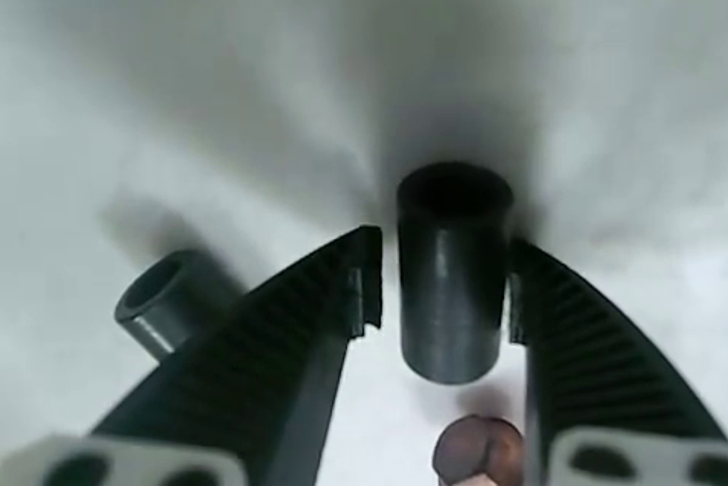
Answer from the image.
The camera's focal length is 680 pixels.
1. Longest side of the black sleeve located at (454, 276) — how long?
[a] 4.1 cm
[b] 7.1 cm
[a] 4.1 cm
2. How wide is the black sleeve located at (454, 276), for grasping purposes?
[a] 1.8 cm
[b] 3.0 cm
[a] 1.8 cm
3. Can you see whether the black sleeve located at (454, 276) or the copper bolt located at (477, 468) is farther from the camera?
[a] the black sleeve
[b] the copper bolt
[b] the copper bolt
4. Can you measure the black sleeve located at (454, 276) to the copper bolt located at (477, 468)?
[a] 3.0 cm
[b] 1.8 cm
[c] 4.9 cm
[c] 4.9 cm
